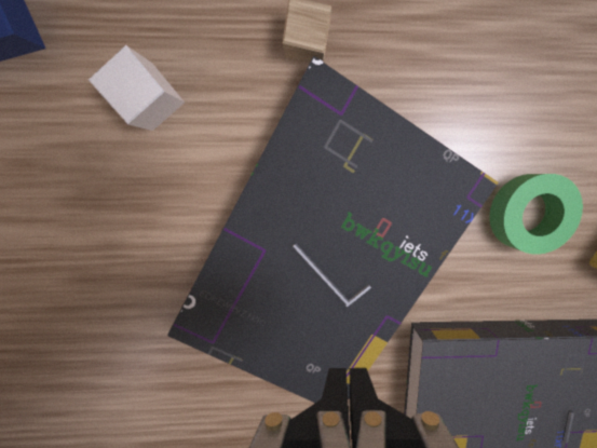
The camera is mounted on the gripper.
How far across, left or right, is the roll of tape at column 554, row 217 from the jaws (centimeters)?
right: 16.5 cm
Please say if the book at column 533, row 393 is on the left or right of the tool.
right
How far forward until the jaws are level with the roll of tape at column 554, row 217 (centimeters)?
around 14.0 cm
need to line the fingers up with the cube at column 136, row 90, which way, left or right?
left
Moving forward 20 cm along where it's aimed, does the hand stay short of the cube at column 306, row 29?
no
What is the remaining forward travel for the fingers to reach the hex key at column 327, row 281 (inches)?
around 4.5 in
